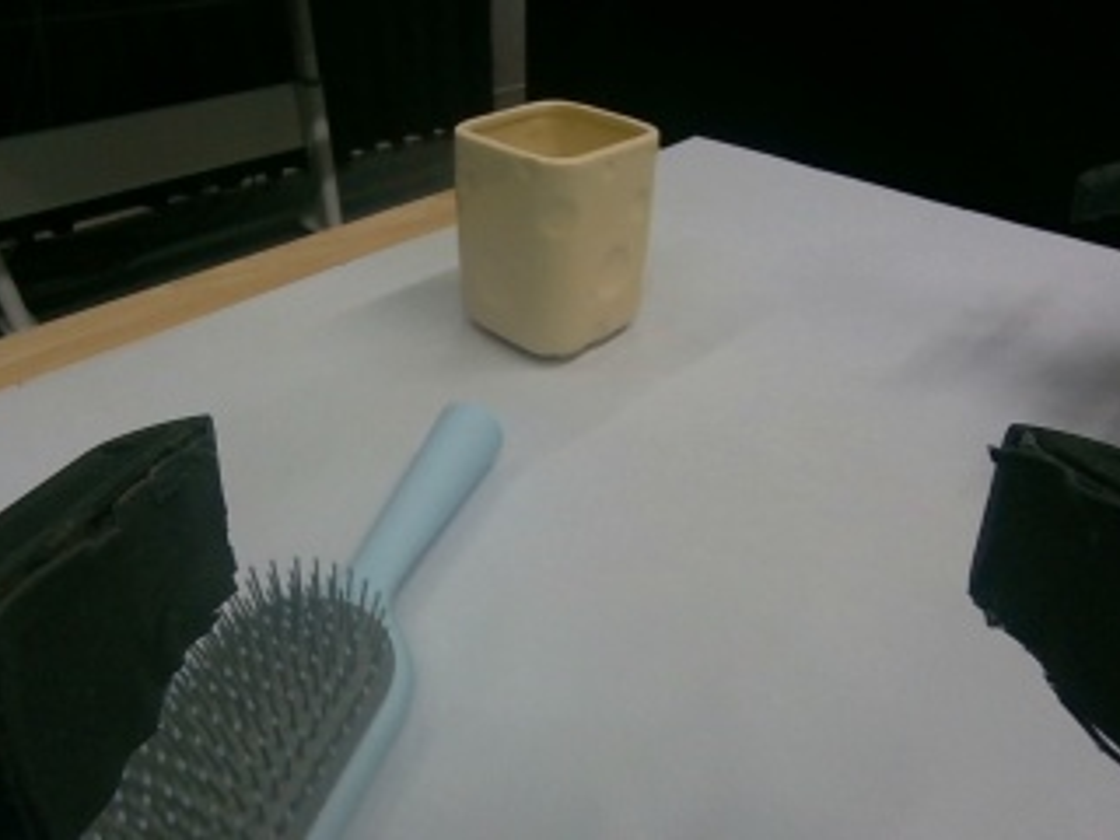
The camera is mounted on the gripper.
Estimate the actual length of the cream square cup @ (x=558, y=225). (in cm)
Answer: approximately 14.1 centimeters
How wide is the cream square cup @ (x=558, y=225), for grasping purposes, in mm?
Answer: approximately 98 millimeters
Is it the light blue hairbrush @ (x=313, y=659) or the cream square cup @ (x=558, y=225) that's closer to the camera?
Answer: the light blue hairbrush
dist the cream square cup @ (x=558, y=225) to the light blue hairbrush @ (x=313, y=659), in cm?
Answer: approximately 22.4 centimeters
